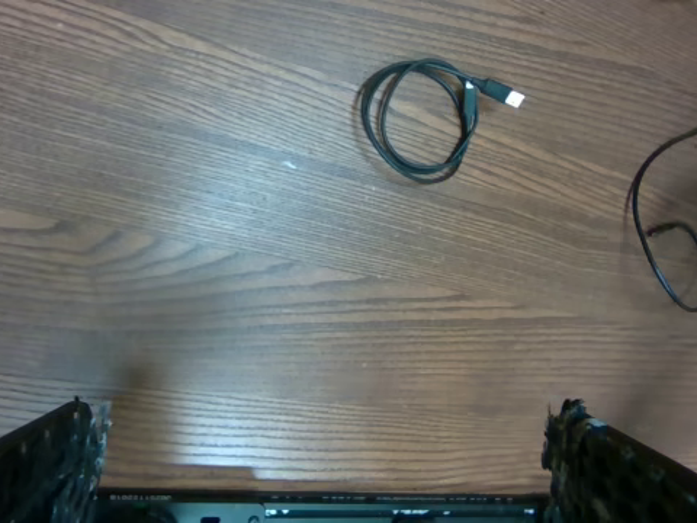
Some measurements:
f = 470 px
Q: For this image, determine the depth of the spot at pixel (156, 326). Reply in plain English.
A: The camera is 0.371 m from the spot at pixel (156, 326).
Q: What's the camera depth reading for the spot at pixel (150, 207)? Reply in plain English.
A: Around 0.362 m.
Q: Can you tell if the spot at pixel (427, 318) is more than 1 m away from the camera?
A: No.
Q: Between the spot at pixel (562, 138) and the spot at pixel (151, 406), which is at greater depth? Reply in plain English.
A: The spot at pixel (562, 138) is more distant.
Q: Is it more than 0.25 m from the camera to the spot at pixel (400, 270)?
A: Yes.
